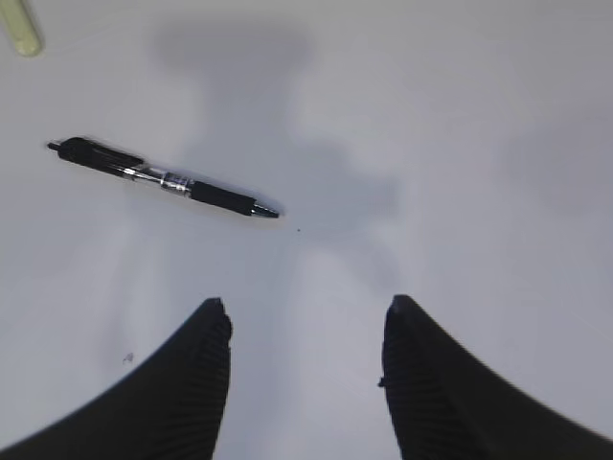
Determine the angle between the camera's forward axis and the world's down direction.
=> 3°.
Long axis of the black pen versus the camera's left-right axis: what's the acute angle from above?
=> 18°.
